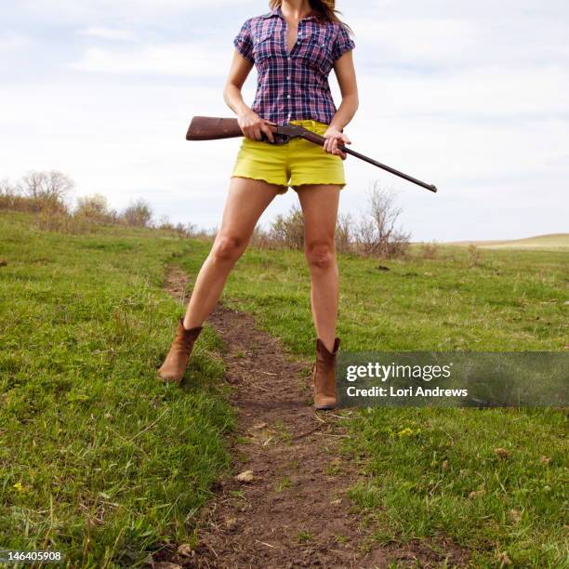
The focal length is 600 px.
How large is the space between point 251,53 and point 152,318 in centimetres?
266

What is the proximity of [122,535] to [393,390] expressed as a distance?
8.18ft

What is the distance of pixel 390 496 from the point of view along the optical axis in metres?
3.01

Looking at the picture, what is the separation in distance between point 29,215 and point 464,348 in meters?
23.2

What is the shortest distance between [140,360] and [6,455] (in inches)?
53.9

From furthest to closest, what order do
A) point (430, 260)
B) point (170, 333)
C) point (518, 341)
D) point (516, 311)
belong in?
point (430, 260), point (516, 311), point (518, 341), point (170, 333)

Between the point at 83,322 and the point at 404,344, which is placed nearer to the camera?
the point at 83,322

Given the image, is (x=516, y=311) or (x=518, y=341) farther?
(x=516, y=311)

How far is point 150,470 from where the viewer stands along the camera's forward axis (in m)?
3.04

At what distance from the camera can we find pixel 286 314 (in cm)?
722

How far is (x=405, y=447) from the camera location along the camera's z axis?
142 inches

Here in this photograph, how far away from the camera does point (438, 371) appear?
4910 mm

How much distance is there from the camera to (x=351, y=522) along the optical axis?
2861 millimetres

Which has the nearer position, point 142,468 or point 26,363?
point 142,468

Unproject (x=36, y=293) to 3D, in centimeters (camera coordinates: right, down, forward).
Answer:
(-251, 9, 604)

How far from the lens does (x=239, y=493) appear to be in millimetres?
3143

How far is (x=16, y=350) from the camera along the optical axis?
4.16m

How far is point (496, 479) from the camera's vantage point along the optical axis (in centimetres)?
321

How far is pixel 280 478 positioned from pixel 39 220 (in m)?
20.5

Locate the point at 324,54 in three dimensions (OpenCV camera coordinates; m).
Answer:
(0.26, -1.48, 3.84)

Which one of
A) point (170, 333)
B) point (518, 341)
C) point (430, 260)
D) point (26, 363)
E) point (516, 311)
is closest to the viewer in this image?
point (26, 363)

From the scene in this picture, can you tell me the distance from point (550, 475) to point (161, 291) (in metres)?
5.58

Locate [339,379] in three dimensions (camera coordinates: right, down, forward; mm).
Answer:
(423, 728, 4555)
